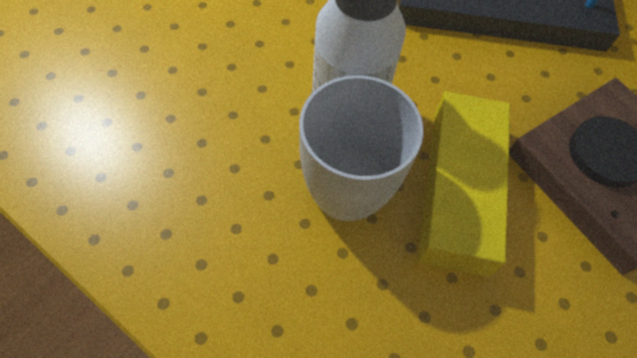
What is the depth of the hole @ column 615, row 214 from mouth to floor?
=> 0.4 cm
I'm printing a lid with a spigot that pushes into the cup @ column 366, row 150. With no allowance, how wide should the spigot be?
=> 5.5 cm
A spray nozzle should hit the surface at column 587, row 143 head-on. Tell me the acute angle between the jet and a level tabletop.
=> 90°
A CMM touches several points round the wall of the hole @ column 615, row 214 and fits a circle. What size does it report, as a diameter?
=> 0.5 cm
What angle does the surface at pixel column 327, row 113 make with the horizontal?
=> 87°
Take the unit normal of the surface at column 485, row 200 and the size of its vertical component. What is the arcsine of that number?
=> 90°
